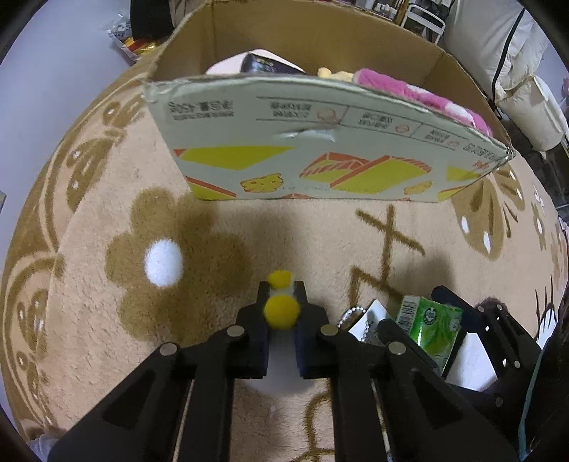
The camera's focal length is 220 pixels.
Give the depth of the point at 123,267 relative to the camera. 13.2 cm
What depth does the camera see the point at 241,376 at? 6.5 cm
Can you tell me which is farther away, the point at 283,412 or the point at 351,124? the point at 283,412
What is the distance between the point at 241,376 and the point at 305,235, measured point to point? 11.1 cm
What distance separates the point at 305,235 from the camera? 16.0 cm
